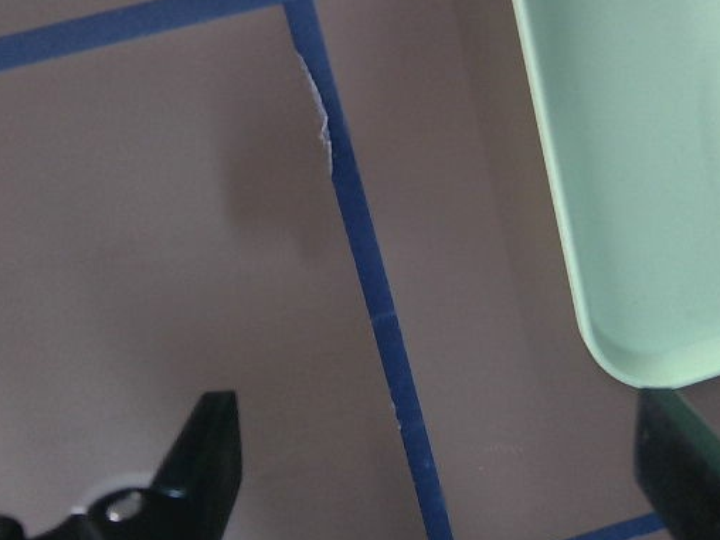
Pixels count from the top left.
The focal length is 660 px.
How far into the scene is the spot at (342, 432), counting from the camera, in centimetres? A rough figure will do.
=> Roughly 25 cm from the viewpoint.
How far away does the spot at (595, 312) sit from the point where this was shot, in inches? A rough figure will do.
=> That's 10 in.
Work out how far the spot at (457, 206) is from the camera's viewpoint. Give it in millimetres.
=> Looks like 236 mm.
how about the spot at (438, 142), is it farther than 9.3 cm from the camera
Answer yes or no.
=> yes
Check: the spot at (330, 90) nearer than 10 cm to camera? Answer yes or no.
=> no
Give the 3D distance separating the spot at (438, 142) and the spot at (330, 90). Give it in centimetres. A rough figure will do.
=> Somewhere around 4 cm.
